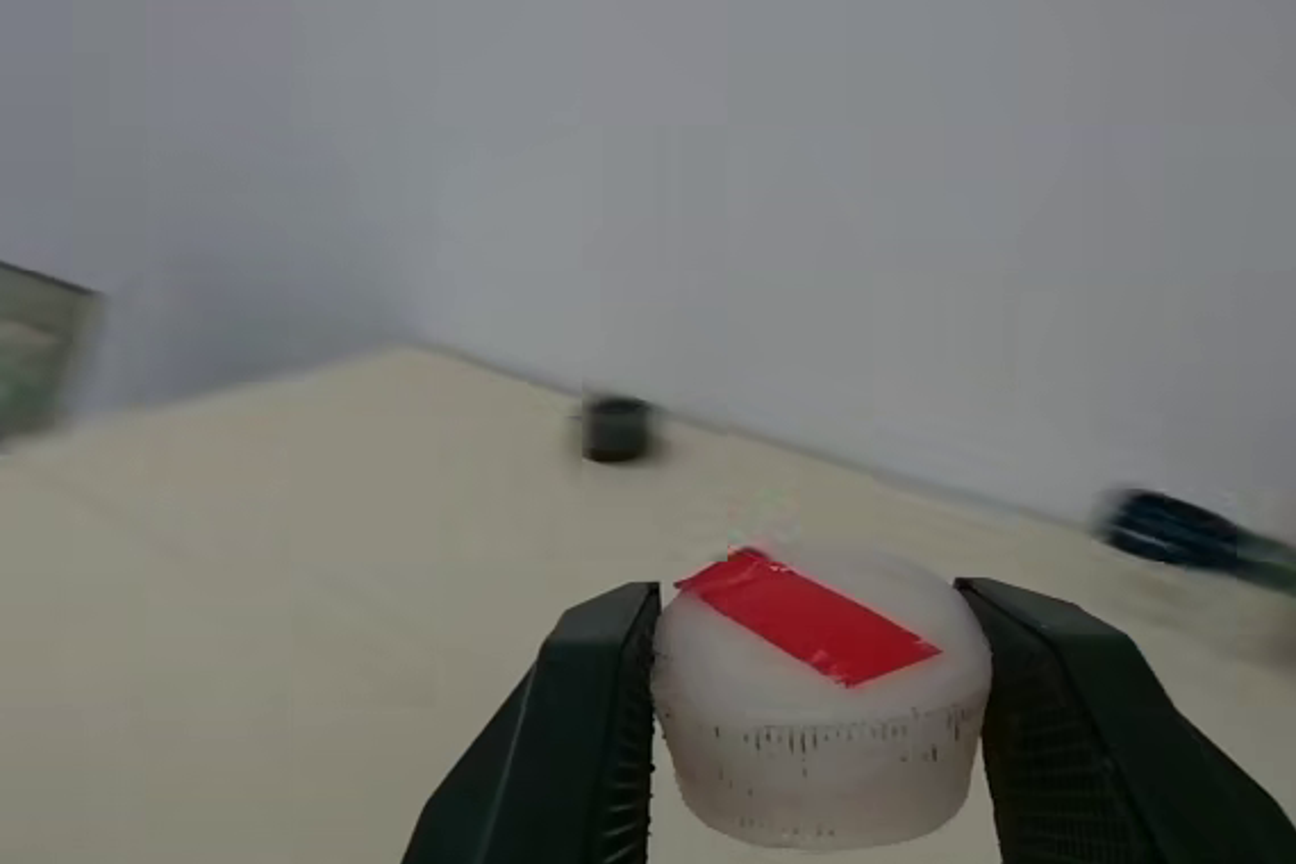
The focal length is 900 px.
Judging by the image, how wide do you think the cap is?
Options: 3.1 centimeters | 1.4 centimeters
3.1 centimeters
